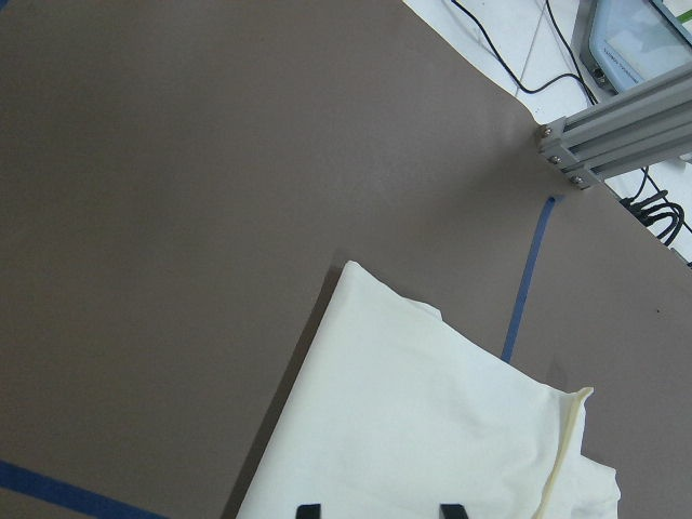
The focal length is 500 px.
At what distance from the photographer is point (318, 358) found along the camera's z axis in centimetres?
31.6

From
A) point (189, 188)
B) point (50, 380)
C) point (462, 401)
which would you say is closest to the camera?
point (50, 380)

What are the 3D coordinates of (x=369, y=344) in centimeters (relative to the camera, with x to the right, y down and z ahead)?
(1.5, 5.5, 33.6)

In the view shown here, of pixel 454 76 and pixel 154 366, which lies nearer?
pixel 154 366

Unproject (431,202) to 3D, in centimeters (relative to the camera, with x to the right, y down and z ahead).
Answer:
(6.6, -4.6, 38.6)

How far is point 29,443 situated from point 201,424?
0.263 feet

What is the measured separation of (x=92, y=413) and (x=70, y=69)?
181 millimetres

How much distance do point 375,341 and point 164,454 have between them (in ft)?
0.479

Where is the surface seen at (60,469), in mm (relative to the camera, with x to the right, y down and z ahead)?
(-136, 99, 238)

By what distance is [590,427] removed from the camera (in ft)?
1.444

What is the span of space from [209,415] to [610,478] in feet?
1.199

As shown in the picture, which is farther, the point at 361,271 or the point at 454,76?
the point at 454,76

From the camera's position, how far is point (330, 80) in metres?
0.355

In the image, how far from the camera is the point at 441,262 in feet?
1.252

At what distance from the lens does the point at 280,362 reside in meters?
0.303

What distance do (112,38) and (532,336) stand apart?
0.370 meters

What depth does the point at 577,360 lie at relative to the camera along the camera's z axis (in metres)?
0.445

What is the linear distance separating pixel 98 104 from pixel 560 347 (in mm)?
393

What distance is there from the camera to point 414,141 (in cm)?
38.7

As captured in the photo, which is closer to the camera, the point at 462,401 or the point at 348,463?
the point at 348,463

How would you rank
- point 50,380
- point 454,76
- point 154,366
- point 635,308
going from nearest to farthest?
1. point 50,380
2. point 154,366
3. point 454,76
4. point 635,308

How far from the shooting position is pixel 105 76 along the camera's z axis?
0.913 feet

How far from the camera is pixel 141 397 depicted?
0.261 m
